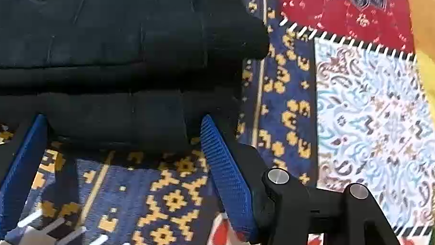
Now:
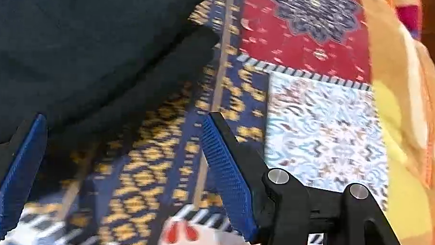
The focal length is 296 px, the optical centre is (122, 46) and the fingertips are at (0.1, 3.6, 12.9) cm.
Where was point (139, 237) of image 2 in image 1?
[182, 241]
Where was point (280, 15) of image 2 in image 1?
out of view
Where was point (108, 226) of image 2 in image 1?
[144, 230]
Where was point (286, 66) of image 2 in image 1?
[329, 32]
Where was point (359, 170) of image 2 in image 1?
[410, 149]
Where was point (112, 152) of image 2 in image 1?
[147, 137]
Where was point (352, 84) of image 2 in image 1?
[397, 54]
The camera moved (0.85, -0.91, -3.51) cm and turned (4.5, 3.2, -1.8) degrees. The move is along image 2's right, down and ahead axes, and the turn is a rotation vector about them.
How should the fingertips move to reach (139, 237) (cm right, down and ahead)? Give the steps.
In image 1: (182, 241)
Lens distortion: large, but it has little effect on this depth
Corrected for the turn = (182, 241) rotated by (-4.5, -3.2, 1.8) degrees = (161, 276)
Shift in y = 276 - 237 = 39 px
Pixels from centre = 276 - 46 = 230 px
Depth = (focal length · move down - pixels from centre · move ahead) / shift = (296 · (-0.91) - 230 · (-3.51)) / 39 = (-269.36 - (-807.3)) / 39 = 537.94 / 39 = 13.8 cm
Right of the camera ≈ 1.0 cm
Down from the camera ≈ 10.5 cm
Offset = (right, down, depth) - fingertips = (1.0, 10.5, 13.8) - (0.1, 3.6, 12.9) = (0.9, 6.9, 0.9) cm
If I closed now, would that point be between the fingertips? no
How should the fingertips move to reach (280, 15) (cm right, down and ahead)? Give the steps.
In image 1: out of view, so can't triangulate
Depth by eye ≈ 29.9 cm
Right of the camera ≈ 17.8 cm
Down from the camera ≈ -3.6 cm
Offset = (right, down, depth) - fingertips = (17.8, -3.6, 29.9) - (0.1, 3.6, 12.9) = (17.7, -7.2, 17.0) cm
If I closed now, would that point be between the fingertips? no
